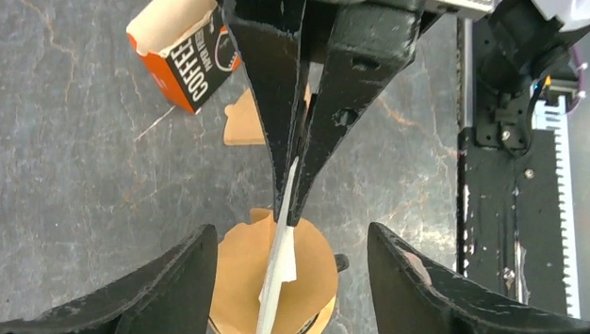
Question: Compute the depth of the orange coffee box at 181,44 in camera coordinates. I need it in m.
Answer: 0.42 m

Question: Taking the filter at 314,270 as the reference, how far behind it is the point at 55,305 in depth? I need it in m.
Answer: 0.16 m

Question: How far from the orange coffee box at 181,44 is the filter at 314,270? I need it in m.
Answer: 0.27 m

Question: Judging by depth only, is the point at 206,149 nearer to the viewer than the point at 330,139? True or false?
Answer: false

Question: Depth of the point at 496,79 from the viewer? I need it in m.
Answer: 0.51 m

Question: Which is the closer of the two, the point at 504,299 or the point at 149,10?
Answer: the point at 504,299

